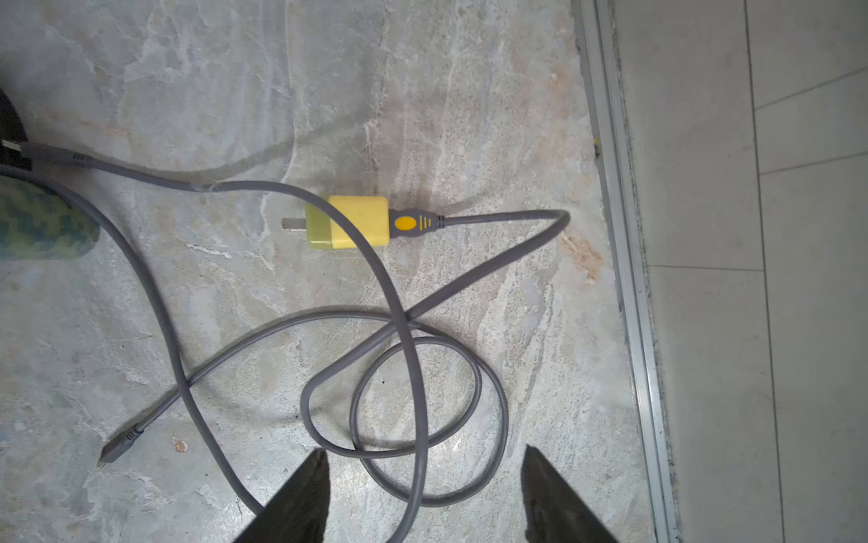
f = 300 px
Teleop check: in the wrist view, should I jog up or down to line up with the yellow charger @ (369, 216), and how far?
1.7 in up.
What's the remaining forward stroke to the yellow charger @ (369, 216)?
Approx. 4.3 in.
which way to nudge the arm for the yellow charger @ (369, 216), left or right
Left.
